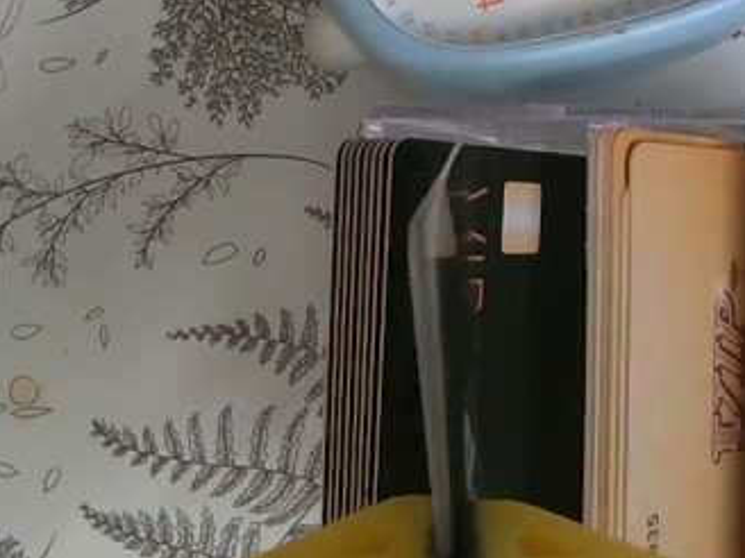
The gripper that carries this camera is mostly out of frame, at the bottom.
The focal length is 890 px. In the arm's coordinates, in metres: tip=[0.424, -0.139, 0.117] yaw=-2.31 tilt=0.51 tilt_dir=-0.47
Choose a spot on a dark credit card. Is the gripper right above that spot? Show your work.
Dark credit card: pixel (532, 375)
Going straight down, the gripper lands at: (490, 463)
Gap right in the image ≈ 0.006 m
Gap up in the image ≈ 0.012 m
Image right, in the arm's axes = (cos(yaw), sin(yaw)) = (cos(-2.31), sin(-2.31)) = (-0.674, -0.739)
Image up, in the arm's axes = (-sin(yaw), cos(yaw)) = (0.739, -0.674)
Move = gap right × image right + gap up × image up = 0.006 × (-0.674, -0.739) + 0.012 × (0.739, -0.674) = (0.005, -0.013) m
Target = tip + move = (0.424, -0.139) + (0.005, -0.013) = (0.429, -0.152) m
Distance to move = √(0.005² + (-0.013)²) = 0.014 m
Lined up (within 0.02 m)? 0.014 < 0.02, so yes
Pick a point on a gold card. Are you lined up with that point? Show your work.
Gold card: pixel (716, 352)
Going straight down, the gripper lands at: (490, 463)
Gap right in the image ≈ 0.035 m
Gap up in the image ≈ 0.014 m
Image right, in the arm's axes = (cos(yaw), sin(yaw)) = (cos(-2.31), sin(-2.31)) = (-0.674, -0.739)
Image up, in the arm's axes = (-sin(yaw), cos(yaw)) = (0.739, -0.674)
Move = gap right × image right + gap up × image up = 0.035 × (-0.674, -0.739) + 0.014 × (0.739, -0.674) = (-0.013, -0.035) m
Target = tip + move = (0.424, -0.139) + (-0.013, -0.035) = (0.411, -0.174) m
Distance to move = √((-0.013)² + (-0.035)²) = 0.037 m
Lined up (within 0.02 m)? 0.037 ≥ 0.02, so no
